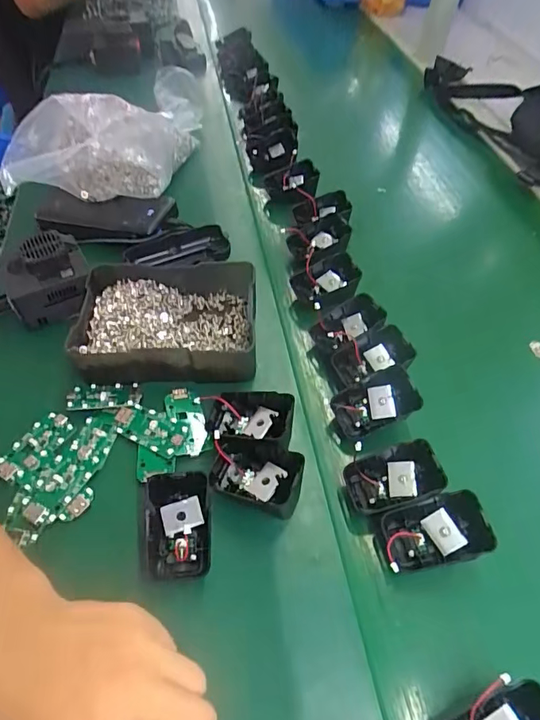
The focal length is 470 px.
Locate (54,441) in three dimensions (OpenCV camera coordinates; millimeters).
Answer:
(-178, 67, 384)

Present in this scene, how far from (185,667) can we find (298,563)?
0.103 metres

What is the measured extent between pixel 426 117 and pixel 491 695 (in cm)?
100.9

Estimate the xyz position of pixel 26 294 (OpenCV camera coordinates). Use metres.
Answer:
(-0.229, -0.062, 0.439)

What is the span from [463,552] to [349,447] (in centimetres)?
12.0

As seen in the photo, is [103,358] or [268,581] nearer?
[268,581]

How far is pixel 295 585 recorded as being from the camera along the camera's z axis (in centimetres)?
32.0

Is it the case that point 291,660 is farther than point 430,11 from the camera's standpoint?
No

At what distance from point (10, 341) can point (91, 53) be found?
577 mm

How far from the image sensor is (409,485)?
0.354 meters

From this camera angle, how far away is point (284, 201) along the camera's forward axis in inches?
23.83

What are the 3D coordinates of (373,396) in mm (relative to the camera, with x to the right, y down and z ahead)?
(90, 32, 405)

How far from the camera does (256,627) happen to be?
308 millimetres

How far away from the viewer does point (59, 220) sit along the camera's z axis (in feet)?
1.745

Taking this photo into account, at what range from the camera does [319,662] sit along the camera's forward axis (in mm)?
296

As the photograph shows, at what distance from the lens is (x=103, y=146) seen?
506 mm

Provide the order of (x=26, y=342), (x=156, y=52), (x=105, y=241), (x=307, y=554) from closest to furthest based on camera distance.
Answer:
(x=307, y=554) → (x=26, y=342) → (x=105, y=241) → (x=156, y=52)

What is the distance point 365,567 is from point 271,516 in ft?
0.265

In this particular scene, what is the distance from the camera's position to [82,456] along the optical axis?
369mm

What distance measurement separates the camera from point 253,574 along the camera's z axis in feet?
1.061

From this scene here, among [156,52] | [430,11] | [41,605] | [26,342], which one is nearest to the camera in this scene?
[41,605]

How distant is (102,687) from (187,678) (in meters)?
0.045

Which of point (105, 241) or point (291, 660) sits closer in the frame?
point (291, 660)
